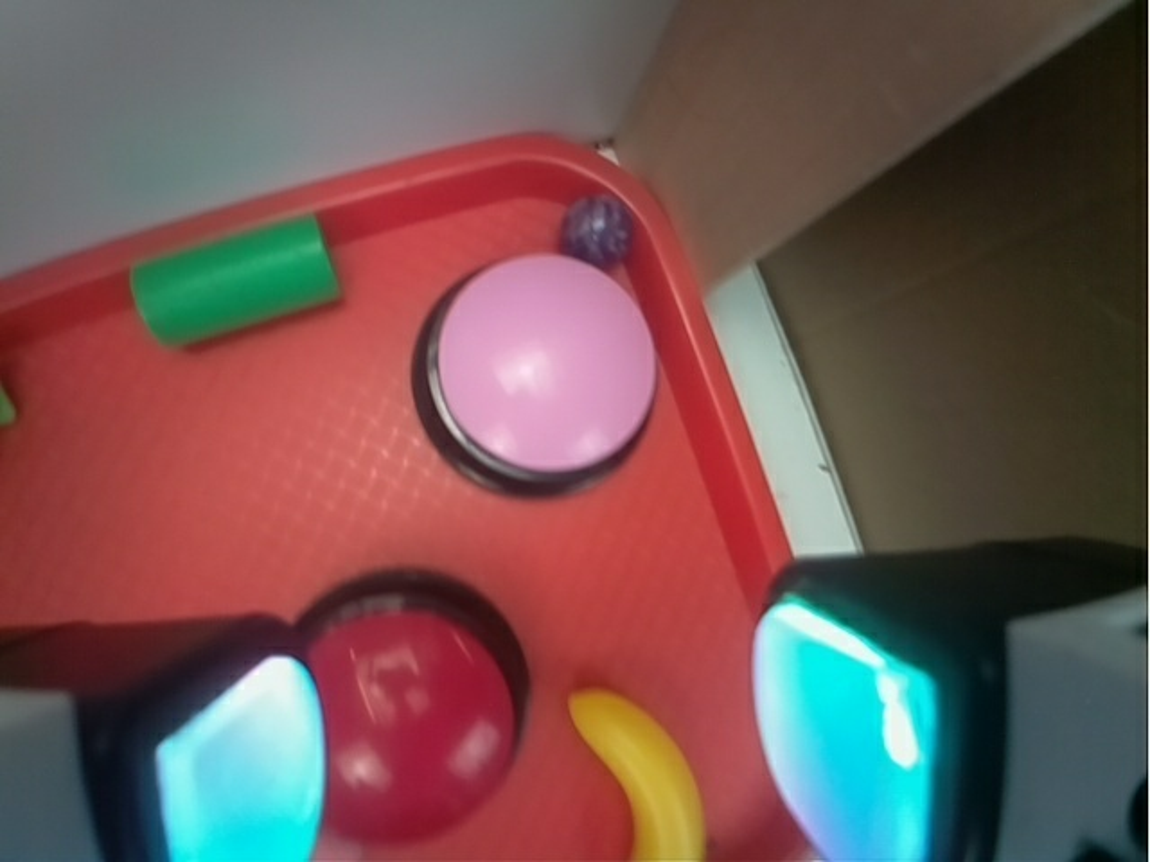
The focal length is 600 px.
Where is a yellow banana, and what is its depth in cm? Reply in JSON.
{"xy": [645, 771], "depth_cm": 18.8}
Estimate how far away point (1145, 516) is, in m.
0.138
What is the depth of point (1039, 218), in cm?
14.1
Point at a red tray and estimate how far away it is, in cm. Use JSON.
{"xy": [710, 415], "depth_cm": 21.8}
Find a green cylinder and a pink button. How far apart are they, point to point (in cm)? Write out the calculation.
Green cylinder: pixel (236, 277), depth ≈ 18.4 cm
Pink button: pixel (538, 365), depth ≈ 18.4 cm
Offset across the image ≈ 10.0 cm
Depth offset = 18.4 - 18.4 = 0.0 cm
Straight-line distance = √(offset across the image² + depth offset²) = √(10.0² + 0.0²) = 10.0 cm
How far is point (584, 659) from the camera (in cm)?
21.5
